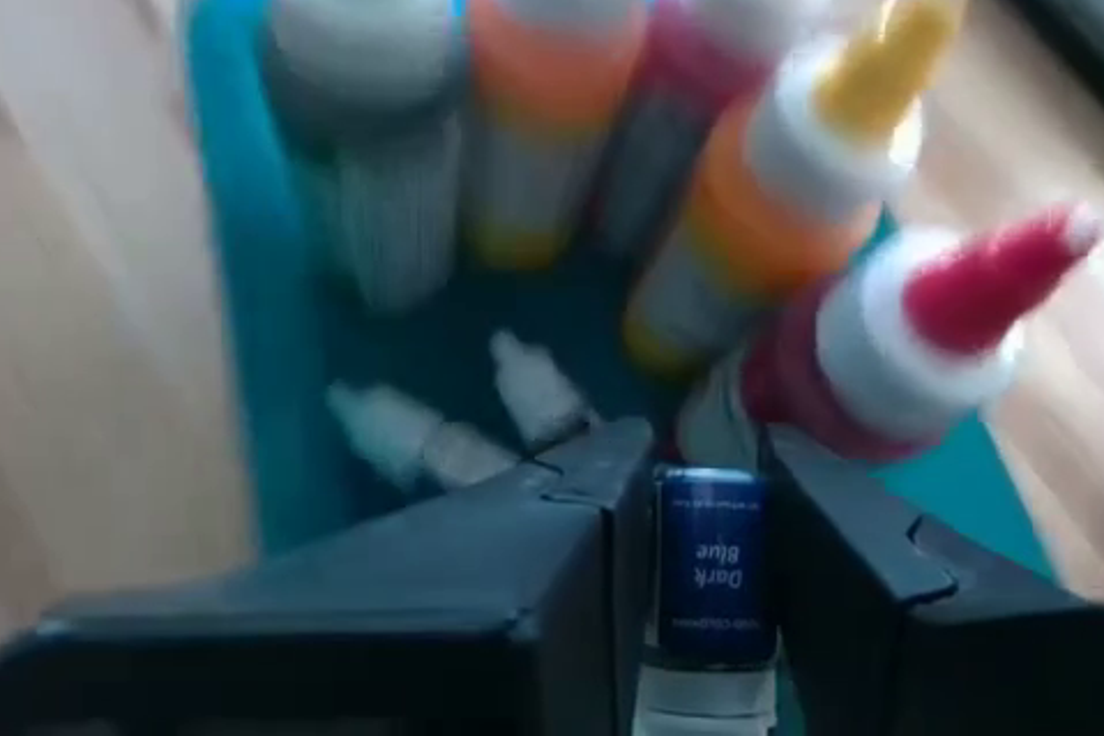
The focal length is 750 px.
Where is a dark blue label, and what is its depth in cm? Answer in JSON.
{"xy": [715, 631], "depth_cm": 8.4}
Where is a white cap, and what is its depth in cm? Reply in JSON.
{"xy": [388, 423], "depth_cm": 16.5}
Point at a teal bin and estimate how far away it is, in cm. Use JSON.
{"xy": [572, 321], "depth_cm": 20.3}
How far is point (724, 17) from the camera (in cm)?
13.7
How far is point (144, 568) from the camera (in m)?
0.156
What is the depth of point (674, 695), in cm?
8.5
